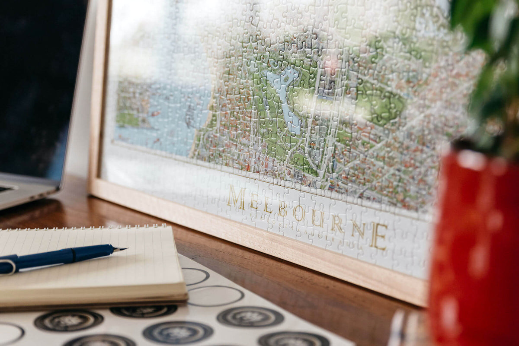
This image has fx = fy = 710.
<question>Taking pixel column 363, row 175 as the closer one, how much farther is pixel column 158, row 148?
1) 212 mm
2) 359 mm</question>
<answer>1) 212 mm</answer>
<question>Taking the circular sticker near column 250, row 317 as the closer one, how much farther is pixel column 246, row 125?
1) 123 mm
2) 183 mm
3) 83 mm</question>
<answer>2) 183 mm</answer>
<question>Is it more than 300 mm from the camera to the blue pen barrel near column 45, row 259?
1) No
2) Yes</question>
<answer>2) Yes</answer>
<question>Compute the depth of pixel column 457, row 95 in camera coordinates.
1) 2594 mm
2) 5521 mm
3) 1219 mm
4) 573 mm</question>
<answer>4) 573 mm</answer>
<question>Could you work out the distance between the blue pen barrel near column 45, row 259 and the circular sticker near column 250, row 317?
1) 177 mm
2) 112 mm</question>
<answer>1) 177 mm</answer>
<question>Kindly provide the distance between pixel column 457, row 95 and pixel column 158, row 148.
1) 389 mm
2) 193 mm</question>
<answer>1) 389 mm</answer>
